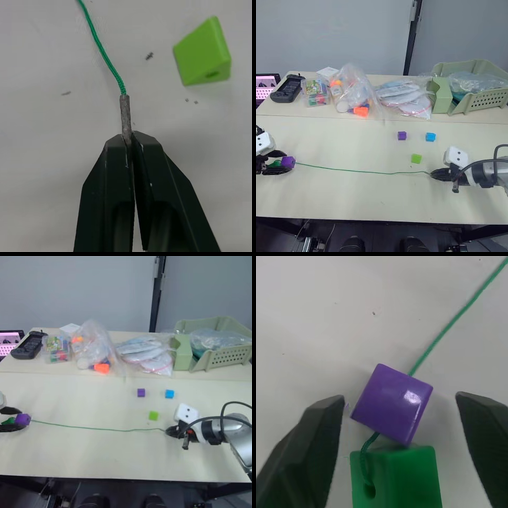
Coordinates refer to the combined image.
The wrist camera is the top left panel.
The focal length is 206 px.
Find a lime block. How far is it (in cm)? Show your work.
Pixel: (202, 52)
Endpoints: (193, 30), (210, 82)
Apparent size = √((210 - 193)² + (82 - 30)²) = 55 px
Actual size ≈ 3.5 cm
Distance from the camera = focal length · actual size / apparent size = 206 · 3.5 / 55 = 13.1 cm
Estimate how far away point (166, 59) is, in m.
0.141
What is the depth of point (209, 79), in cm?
13.2
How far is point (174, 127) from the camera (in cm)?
12.6
